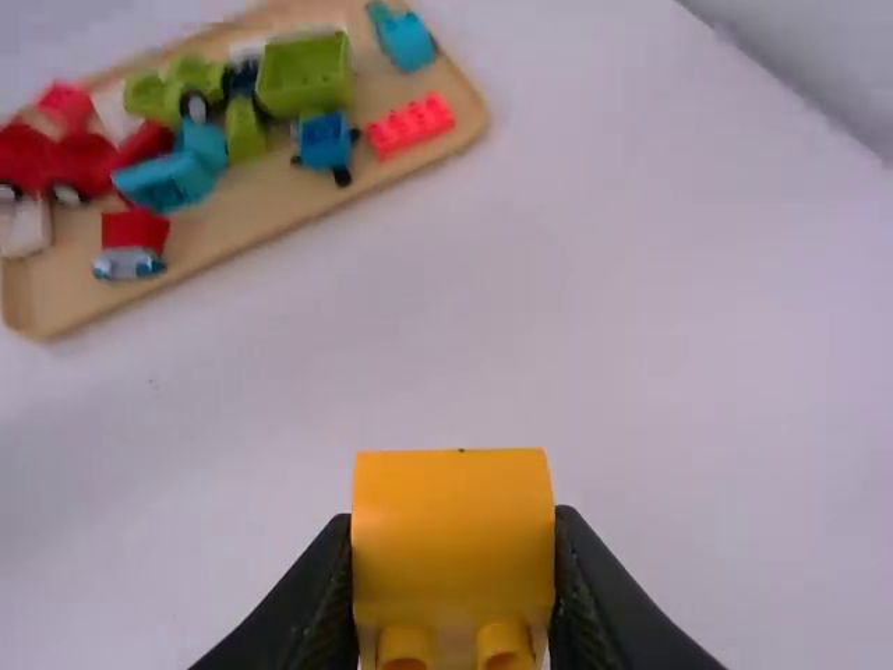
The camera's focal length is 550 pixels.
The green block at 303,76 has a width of 7.0 centimetres.
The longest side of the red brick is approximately 6.6 centimetres.
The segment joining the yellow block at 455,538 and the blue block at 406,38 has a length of 44.5 centimetres.
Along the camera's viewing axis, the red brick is 40.7 centimetres out.
